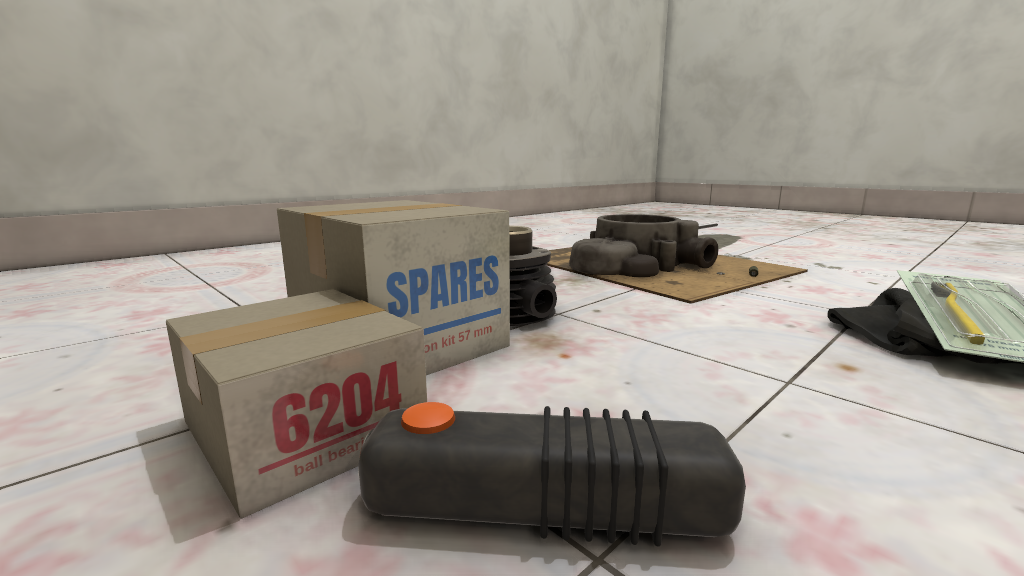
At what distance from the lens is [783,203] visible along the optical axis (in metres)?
2.046

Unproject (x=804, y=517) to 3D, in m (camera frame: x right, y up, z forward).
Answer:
(0.169, -0.133, 0.279)

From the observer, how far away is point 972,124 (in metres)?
1.600

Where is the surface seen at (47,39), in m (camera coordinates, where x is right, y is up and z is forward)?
(-0.872, 0.466, 0.903)

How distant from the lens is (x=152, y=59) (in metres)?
1.012

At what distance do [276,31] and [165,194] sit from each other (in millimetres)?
467

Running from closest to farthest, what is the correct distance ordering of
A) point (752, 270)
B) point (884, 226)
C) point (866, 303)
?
point (866, 303), point (752, 270), point (884, 226)

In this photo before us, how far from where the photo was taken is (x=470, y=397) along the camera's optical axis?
0.422 meters

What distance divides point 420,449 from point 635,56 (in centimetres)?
228.9

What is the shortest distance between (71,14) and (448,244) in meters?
1.028

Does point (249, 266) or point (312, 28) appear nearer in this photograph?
point (249, 266)

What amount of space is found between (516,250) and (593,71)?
1.646 metres

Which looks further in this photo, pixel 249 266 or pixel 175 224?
pixel 175 224

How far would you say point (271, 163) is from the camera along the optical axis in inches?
47.52

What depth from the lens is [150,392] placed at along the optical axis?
43.2 cm

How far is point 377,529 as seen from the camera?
27.0cm

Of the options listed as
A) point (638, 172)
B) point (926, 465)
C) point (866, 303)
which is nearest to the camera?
point (926, 465)

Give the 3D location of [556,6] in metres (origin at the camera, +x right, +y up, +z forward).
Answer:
(0.164, 1.038, 1.774)

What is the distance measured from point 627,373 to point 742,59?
2115 millimetres

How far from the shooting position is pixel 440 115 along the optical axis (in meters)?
1.519

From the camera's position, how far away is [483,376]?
0.463 m

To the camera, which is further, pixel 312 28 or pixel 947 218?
pixel 947 218

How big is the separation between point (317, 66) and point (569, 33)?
1026 mm
